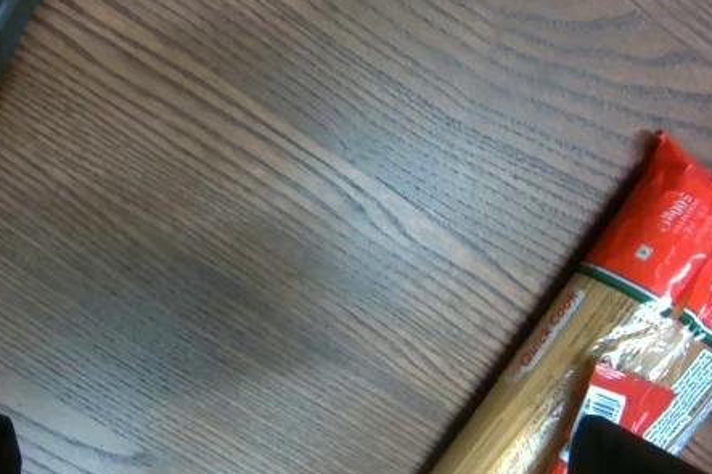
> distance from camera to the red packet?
20.7cm
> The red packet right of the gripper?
Yes
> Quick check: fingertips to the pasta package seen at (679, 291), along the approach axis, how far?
11.2cm
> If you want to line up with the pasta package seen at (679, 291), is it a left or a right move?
Right
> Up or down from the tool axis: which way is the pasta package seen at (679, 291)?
Down
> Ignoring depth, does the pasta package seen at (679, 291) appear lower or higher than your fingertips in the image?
Higher
